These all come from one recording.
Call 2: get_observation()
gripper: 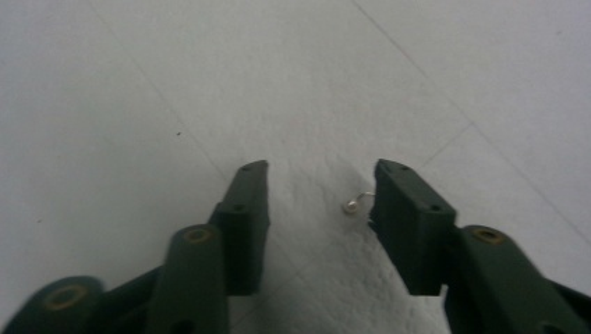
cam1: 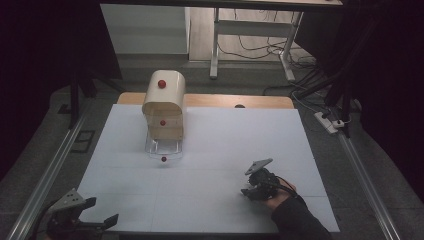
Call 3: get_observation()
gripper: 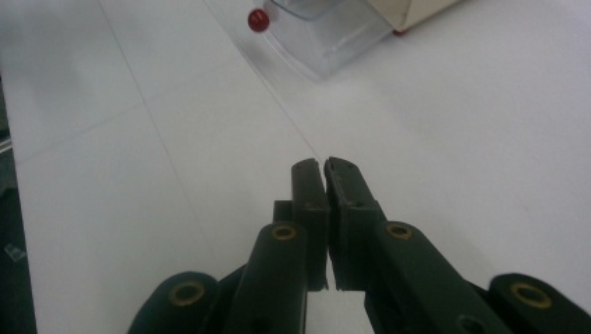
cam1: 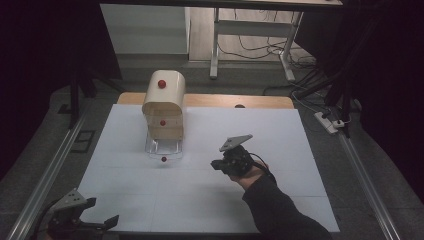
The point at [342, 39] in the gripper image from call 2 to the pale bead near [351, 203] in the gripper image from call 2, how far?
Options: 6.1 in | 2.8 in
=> 2.8 in
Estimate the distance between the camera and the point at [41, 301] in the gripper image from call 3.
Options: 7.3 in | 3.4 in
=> 7.3 in
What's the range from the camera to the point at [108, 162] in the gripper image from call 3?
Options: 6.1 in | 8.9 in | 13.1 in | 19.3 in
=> 8.9 in
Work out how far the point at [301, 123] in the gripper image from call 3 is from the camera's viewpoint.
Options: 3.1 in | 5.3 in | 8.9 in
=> 8.9 in
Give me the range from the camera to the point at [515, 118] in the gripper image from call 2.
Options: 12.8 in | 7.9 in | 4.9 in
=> 4.9 in
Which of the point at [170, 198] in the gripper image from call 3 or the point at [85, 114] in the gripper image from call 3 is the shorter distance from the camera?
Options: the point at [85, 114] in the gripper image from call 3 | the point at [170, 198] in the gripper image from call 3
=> the point at [170, 198] in the gripper image from call 3
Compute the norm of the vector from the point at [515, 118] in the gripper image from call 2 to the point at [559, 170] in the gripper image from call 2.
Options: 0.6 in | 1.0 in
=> 1.0 in
